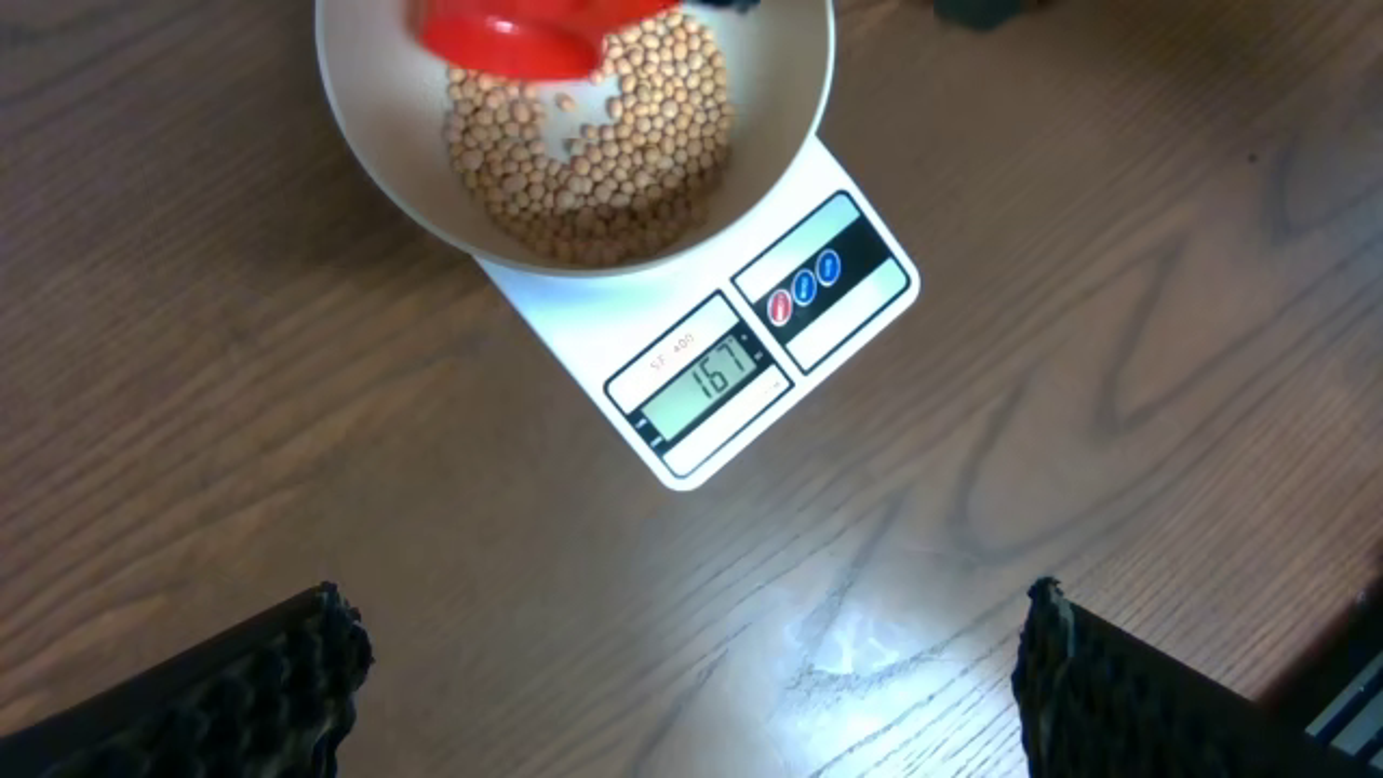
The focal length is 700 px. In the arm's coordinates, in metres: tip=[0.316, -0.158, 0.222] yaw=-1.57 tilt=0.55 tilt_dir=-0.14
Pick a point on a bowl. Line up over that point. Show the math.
Bowl: pixel (787, 109)
Spot straight below the gripper: (650, 505)
Error right in the picture ≈ 0.044 m
Error up in the picture ≈ 0.149 m
Picture right, in the arm's axes = (cos(yaw), sin(yaw)) = (cos(-1.57), sin(-1.57)) = (0.001, -1.000)
Picture up, in the arm's axes = (-sin(yaw), cos(yaw)) = (1.000, 0.001)
Move = error right × picture right + error up × picture up = 0.044 × (0.001, -1.000) + 0.149 × (1.000, 0.001) = (0.149, -0.044) m
Target = tip + move = (0.316, -0.158) + (0.149, -0.044) = (0.465, -0.202) m
Distance to move = √(0.149² + (-0.044)²) = 0.155 m
Lined up already (within 0.02 m)? 0.155 ≥ 0.02, so no
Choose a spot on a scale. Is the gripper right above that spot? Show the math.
Scale: pixel (833, 271)
Spot straight below the gripper: (650, 505)
Error right in the picture ≈ 0.079 m
Error up in the picture ≈ 0.107 m
Picture right, in the arm's axes = (cos(yaw), sin(yaw)) = (cos(-1.57), sin(-1.57)) = (0.001, -1.000)
Picture up, in the arm's axes = (-sin(yaw), cos(yaw)) = (1.000, 0.001)
Move = error right × picture right + error up × picture up = 0.079 × (0.001, -1.000) + 0.107 × (1.000, 0.001) = (0.107, -0.079) m
Target = tip + move = (0.316, -0.158) + (0.107, -0.079) = (0.423, -0.237) m
Distance to move = √(0.107² + (-0.079)²) = 0.133 m
Lined up (within 0.02 m)? 0.133 ≥ 0.02, so no
